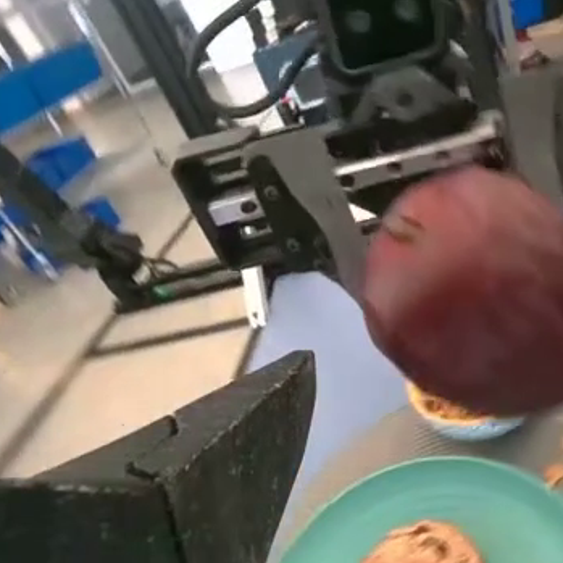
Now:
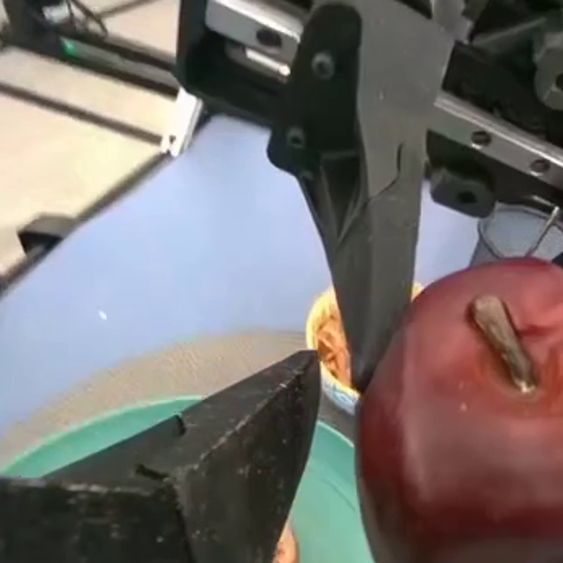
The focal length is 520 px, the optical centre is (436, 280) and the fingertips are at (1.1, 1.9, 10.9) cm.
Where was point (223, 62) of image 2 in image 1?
[244, 242]
